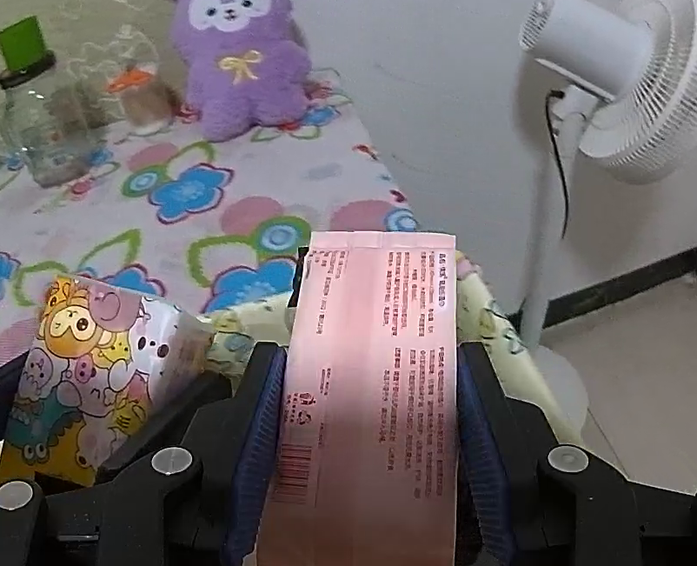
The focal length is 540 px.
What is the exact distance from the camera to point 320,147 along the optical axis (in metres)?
0.51

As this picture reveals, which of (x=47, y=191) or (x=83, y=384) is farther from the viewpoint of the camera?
(x=47, y=191)

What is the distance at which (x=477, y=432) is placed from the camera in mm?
94

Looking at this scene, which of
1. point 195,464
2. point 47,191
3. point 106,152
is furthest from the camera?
point 106,152

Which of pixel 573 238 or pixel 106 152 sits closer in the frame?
pixel 106 152

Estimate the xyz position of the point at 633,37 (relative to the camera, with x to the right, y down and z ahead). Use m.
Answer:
(0.350, -0.292, 0.537)

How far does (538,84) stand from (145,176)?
1.973ft

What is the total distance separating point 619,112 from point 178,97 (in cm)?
57.1

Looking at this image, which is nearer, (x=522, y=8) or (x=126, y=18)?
(x=126, y=18)

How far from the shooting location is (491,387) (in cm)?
10.2

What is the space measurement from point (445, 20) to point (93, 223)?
20.71 inches

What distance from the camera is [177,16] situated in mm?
535

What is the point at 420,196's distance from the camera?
0.86 m

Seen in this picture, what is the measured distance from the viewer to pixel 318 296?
130 millimetres

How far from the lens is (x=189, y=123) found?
60.5 cm

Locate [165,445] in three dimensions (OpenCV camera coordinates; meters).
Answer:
(-0.043, 0.039, 0.118)

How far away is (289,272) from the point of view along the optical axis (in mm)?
387

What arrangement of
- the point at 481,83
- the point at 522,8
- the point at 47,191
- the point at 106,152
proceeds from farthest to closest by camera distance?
the point at 481,83
the point at 522,8
the point at 106,152
the point at 47,191

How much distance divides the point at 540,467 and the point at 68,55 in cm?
71.5

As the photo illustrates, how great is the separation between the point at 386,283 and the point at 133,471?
0.245 feet

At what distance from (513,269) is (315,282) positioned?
37.38 inches

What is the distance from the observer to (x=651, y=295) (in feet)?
4.03

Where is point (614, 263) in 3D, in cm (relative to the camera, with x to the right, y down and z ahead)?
(60.4, -3.2, 111.7)
